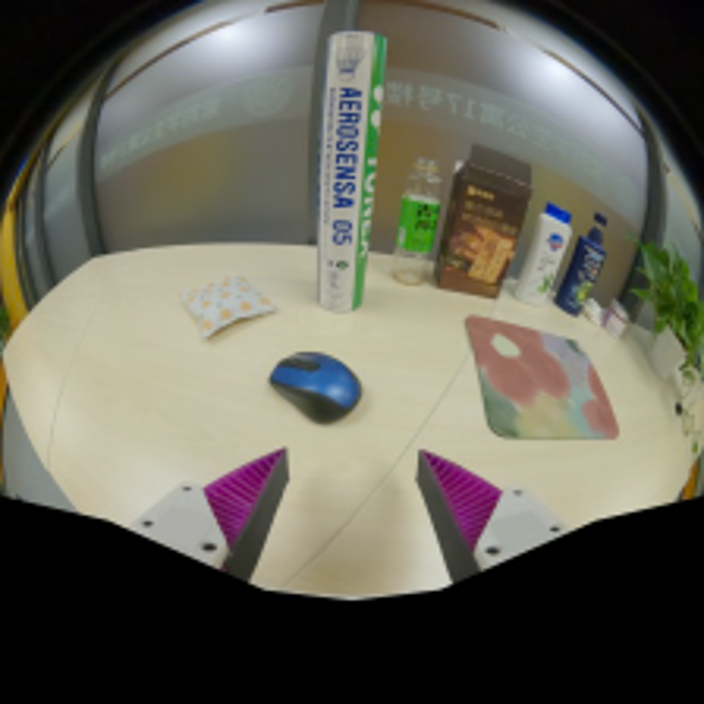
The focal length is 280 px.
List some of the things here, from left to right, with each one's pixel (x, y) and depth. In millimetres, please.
small white packet: [215, 306], 328 mm
blue computer mouse: [322, 388], 240 mm
clear plastic bottle: [422, 187], 334 mm
brown cardboard box: [491, 193], 315 mm
floral mouse pad: [535, 385], 292 mm
white bottle: [535, 281], 410 mm

